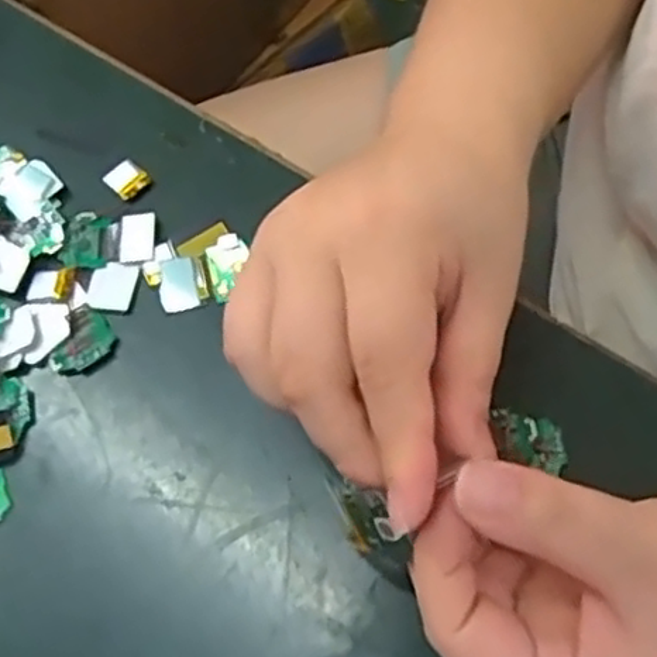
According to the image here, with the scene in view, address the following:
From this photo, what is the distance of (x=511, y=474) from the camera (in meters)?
0.219

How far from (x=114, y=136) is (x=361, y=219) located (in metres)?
0.190

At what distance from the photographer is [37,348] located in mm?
347

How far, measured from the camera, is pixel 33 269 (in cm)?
35.9

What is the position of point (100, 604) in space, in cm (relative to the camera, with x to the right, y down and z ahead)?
(-7.9, 9.6, 31.8)

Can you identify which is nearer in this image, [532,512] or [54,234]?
[532,512]

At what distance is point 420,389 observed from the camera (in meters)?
0.228

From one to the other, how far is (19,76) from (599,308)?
0.288 meters

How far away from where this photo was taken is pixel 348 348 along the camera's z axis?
23.4 centimetres

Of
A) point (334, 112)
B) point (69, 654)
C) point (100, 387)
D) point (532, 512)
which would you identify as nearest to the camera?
point (532, 512)

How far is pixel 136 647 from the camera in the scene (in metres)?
0.312

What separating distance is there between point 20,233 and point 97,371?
0.224ft

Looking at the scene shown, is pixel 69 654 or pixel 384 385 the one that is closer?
pixel 384 385

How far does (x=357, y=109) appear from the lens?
1.552 ft

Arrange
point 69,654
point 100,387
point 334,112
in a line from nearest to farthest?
point 69,654, point 100,387, point 334,112

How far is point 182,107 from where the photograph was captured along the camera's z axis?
1.277 feet

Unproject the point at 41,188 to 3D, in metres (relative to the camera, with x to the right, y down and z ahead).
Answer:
(-0.119, -0.059, 0.371)

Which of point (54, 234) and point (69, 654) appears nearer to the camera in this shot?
point (69, 654)

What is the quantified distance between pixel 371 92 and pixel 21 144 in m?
0.193

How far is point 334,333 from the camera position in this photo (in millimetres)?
233

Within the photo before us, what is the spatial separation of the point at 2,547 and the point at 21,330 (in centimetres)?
8.1

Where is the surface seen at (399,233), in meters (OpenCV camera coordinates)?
(0.020, -0.026, 0.233)
